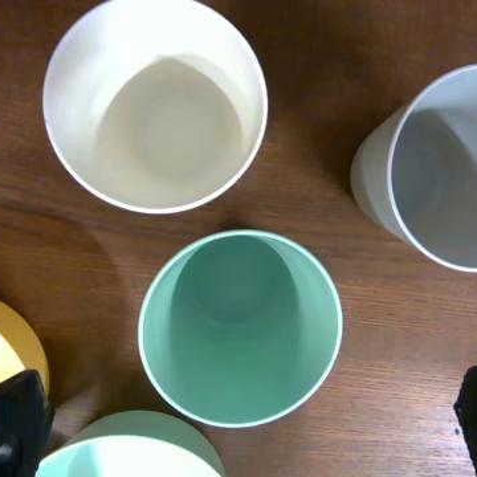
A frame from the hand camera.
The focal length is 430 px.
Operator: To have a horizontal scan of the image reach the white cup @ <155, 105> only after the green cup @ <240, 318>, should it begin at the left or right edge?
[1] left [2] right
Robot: 2
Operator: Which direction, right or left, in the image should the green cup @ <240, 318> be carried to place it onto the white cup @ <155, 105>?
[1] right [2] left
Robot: 2
